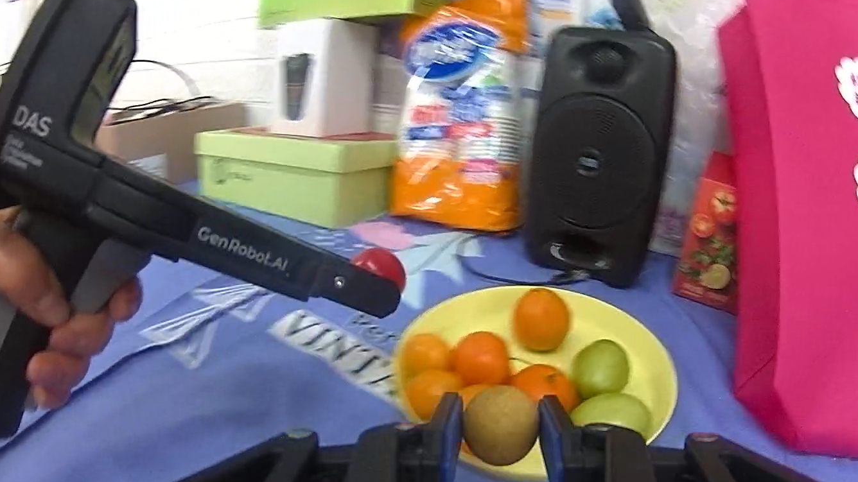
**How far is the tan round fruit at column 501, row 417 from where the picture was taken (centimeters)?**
Approx. 12.1 centimeters.

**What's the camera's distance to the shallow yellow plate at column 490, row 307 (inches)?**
Approx. 14.4 inches.

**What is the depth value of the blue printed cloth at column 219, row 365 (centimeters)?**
Approx. 28.2 centimeters.

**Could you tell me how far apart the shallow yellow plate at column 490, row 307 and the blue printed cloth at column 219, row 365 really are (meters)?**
Approx. 0.204 meters.

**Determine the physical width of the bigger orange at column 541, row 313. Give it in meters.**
Approx. 0.039 meters.

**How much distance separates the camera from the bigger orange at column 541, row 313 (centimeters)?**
Approx. 31.8 centimeters.

